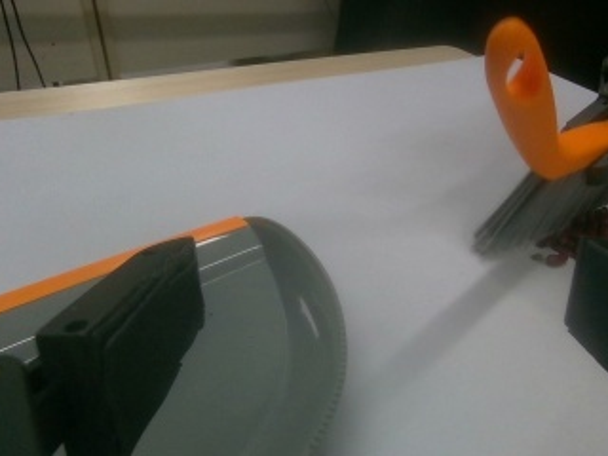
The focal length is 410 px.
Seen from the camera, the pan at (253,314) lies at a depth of 206 mm.
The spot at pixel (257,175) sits 299 mm from the camera.
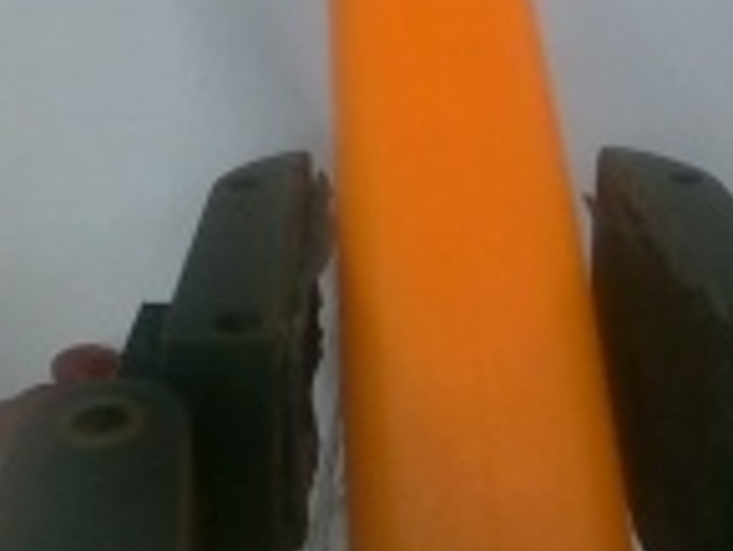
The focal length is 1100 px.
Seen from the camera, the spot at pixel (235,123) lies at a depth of 187 mm.
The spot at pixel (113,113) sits 188 mm from the camera.
